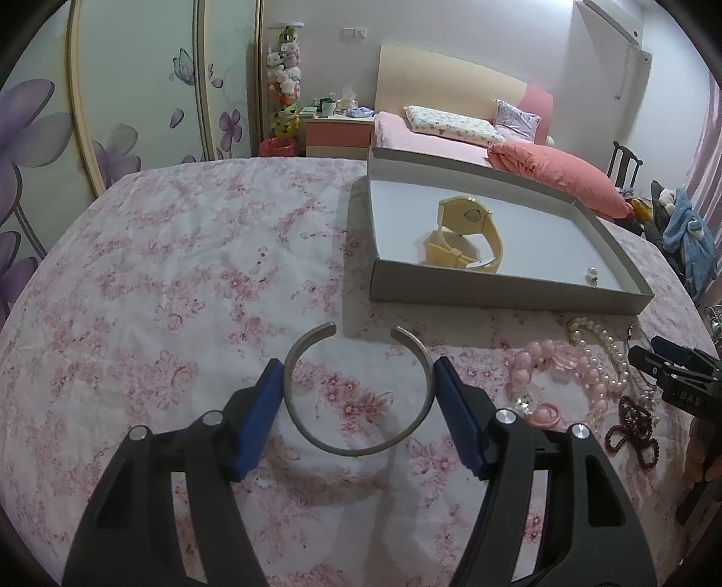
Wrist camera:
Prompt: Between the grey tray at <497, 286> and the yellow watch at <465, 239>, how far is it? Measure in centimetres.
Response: roughly 8.5cm

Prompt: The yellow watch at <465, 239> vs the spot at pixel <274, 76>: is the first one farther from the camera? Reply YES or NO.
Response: NO

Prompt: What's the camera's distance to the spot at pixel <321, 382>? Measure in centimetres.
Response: roughly 14.0cm

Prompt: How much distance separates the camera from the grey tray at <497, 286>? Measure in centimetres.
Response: roughly 16.5cm

